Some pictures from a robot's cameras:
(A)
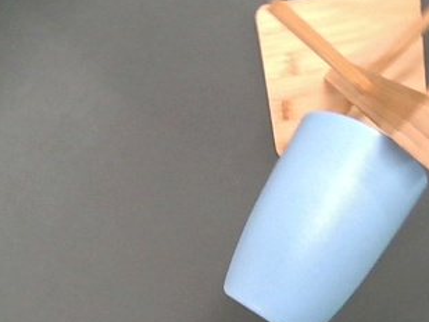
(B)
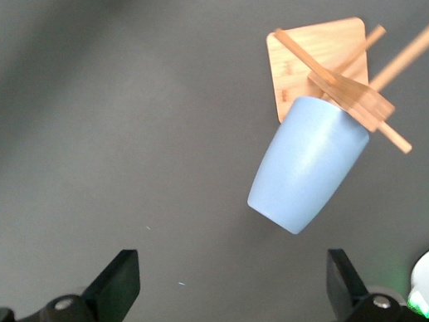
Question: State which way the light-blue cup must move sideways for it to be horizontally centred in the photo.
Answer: left

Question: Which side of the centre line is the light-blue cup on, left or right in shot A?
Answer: right

